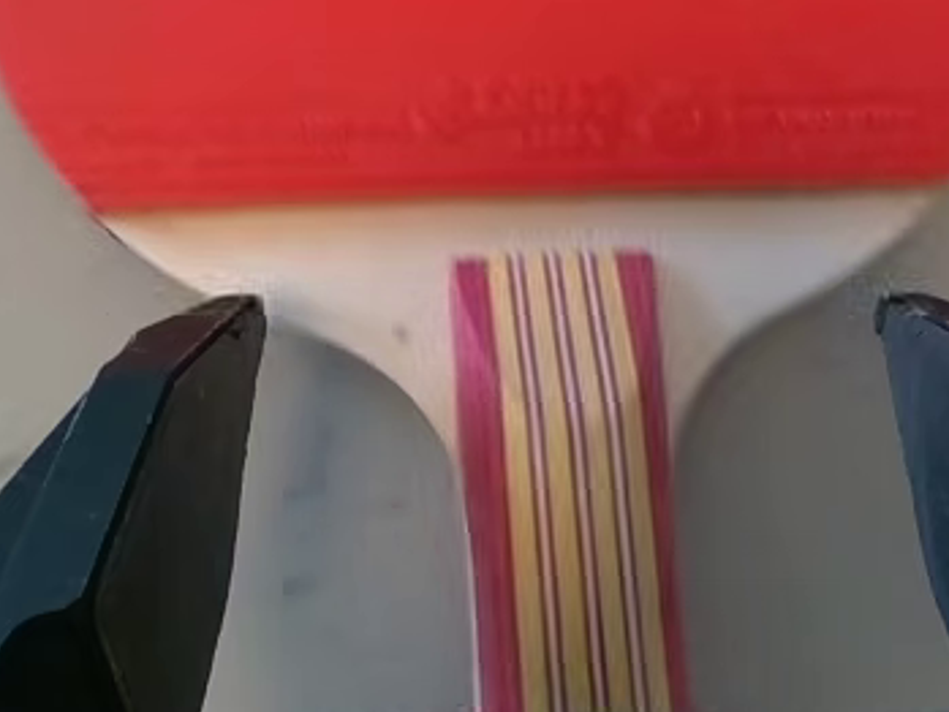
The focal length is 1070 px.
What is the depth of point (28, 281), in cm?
14.0
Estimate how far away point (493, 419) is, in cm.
11.8
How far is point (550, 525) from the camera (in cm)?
11.4
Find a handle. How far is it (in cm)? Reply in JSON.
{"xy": [572, 436], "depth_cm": 11.6}
